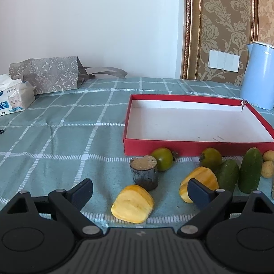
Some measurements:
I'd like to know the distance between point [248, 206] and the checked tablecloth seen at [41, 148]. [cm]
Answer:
approximately 32.5 cm
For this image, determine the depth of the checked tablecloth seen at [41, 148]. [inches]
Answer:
approximately 11.2 in
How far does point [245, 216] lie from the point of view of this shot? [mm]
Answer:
approximately 59 mm
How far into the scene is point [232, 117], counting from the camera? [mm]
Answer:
approximately 383 mm
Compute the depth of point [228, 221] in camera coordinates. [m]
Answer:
approximately 0.058 m
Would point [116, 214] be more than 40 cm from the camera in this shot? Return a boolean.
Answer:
false
